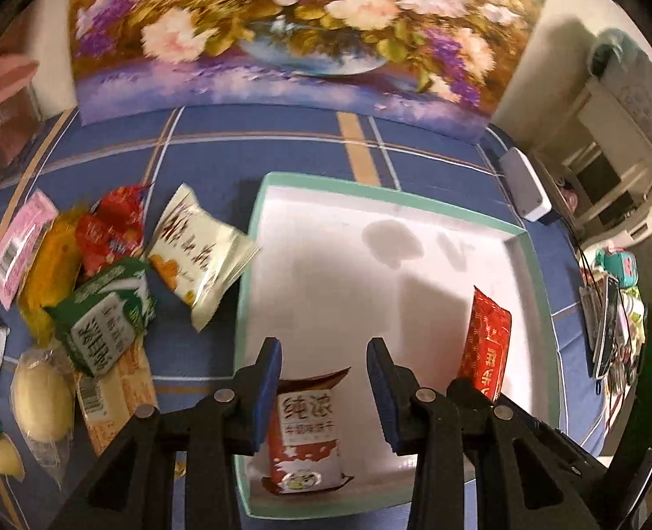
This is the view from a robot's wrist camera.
1. How far from the camera would you say pixel <157, 184> is? Round it.
8 inches
2. More than 20 inches between the camera and pixel <428, 67>?
No
3. Measure how far pixel <259, 170> and pixel <459, 123> are from each other. Round it.
12 inches
4. Please identify which of pixel <459, 123> and pixel <259, 170> is nearest the camera.
Pixel <259, 170>
5. Compare pixel <352, 376> with pixel <411, 259>: which one is closer to the camera?
Pixel <352, 376>
6. Tell me the distance between pixel <157, 184> and pixel <352, 376>. Round it.
9 inches
7. If I drew a straight line from pixel <428, 67> to pixel <411, 259>, how long would it be? Round it.
10 inches
